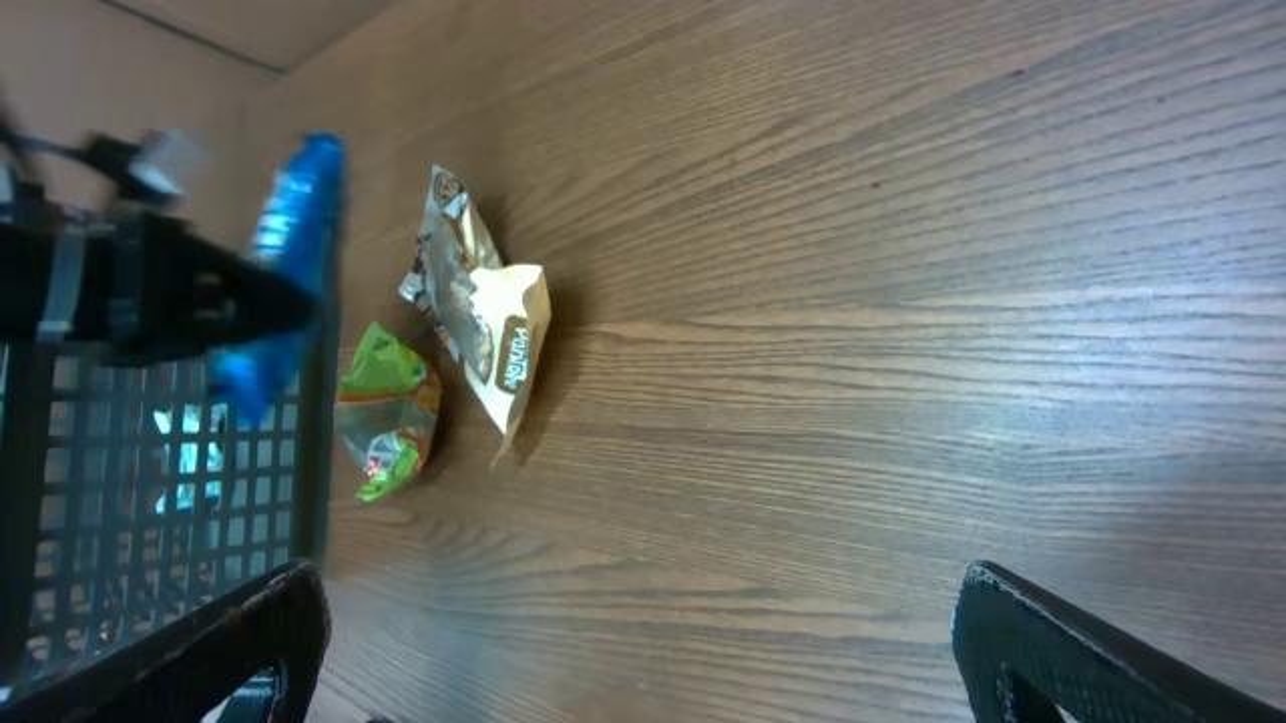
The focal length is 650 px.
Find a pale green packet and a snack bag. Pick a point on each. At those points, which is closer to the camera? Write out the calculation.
Pale green packet: pixel (390, 388), depth ≈ 57.5 cm
Snack bag: pixel (485, 298), depth ≈ 48.3 cm
Compare the depths: 48.3 < 57.5
Answer: snack bag
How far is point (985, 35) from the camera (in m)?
0.332
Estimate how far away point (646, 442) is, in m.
0.446
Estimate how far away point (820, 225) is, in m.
0.380
